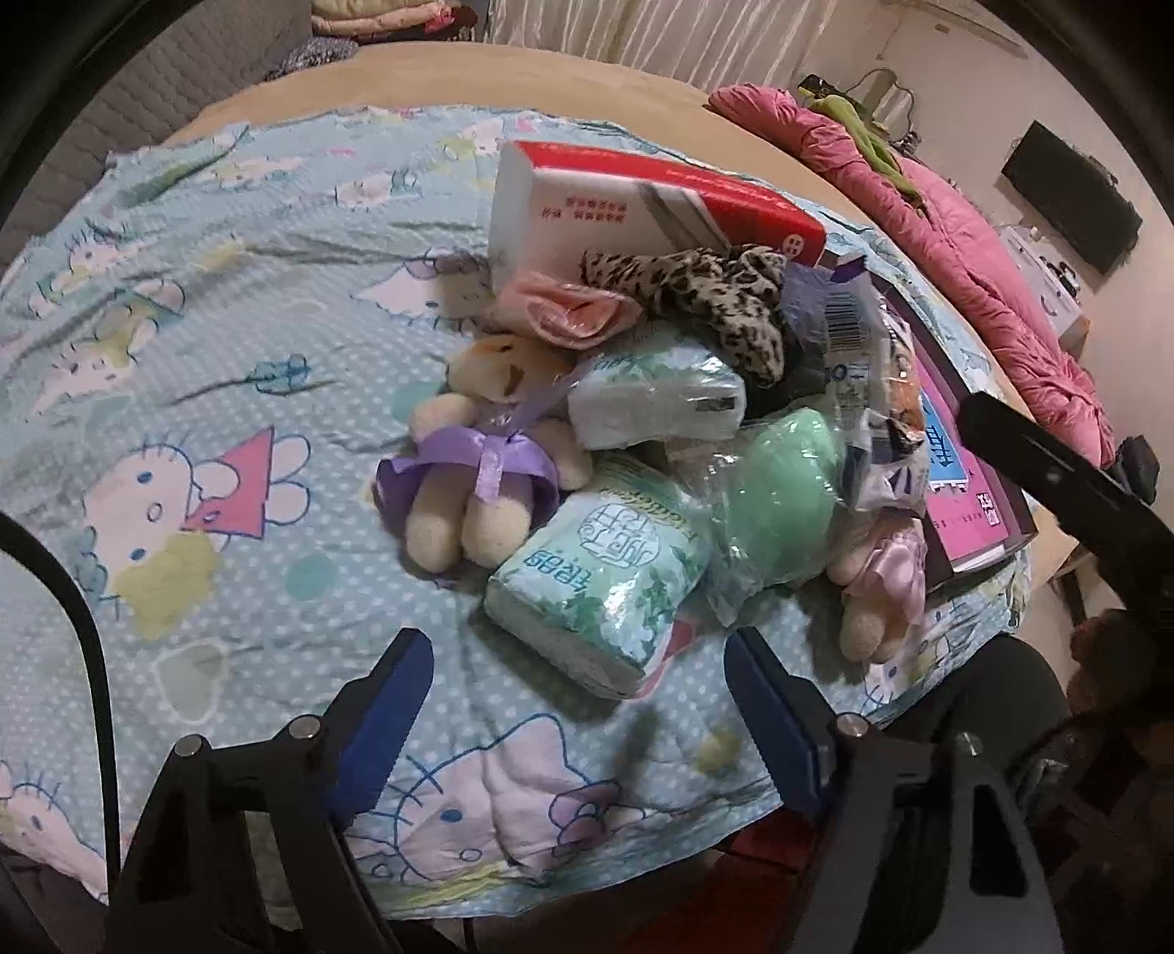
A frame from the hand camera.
Please check if the green tissue pack at (602, 585)'s width goes beyond 30 mm.
Answer: Yes
How far does the camera sit from the white tissue pack at (653, 396)? Roughly is fine.
Answer: 129 mm
Give the 3D distance separating the blue cartoon-cat blanket at (221, 352) and the green tissue pack at (602, 585). Roughly is fine.
Answer: 199 mm
